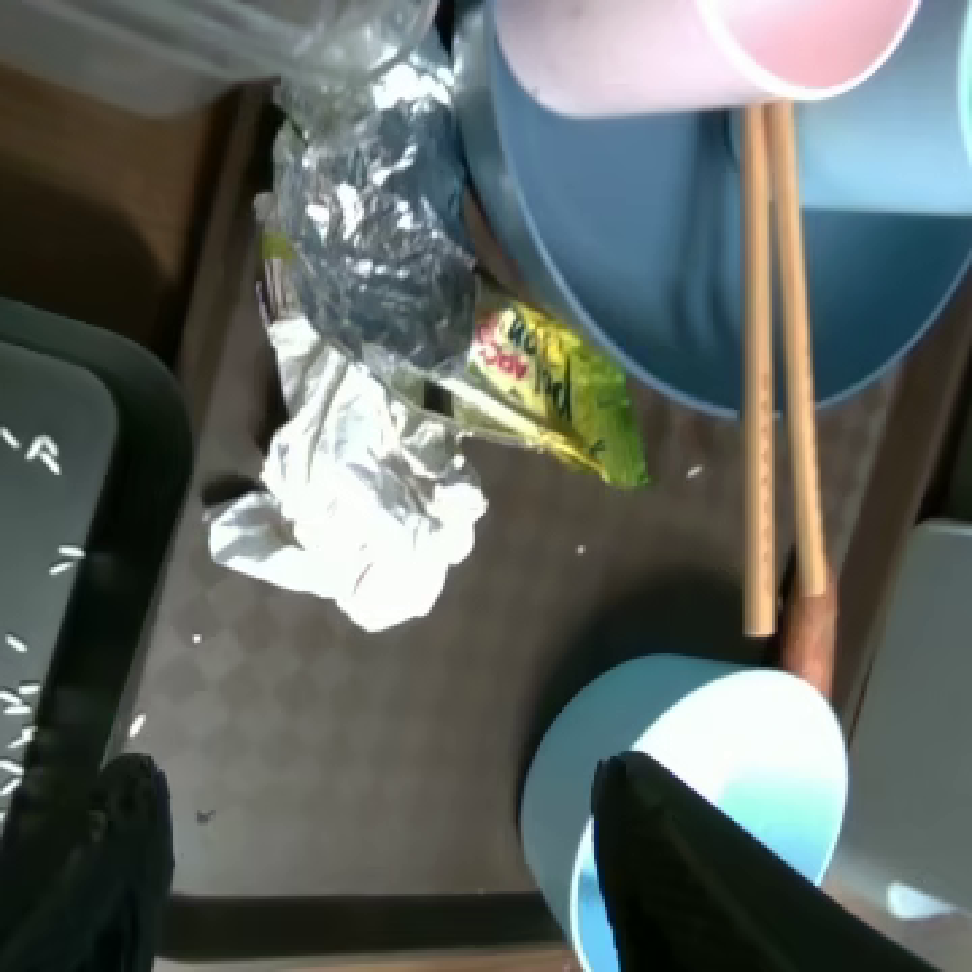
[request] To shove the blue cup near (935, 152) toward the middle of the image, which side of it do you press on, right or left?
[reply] right
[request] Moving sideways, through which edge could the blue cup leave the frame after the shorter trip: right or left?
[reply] right
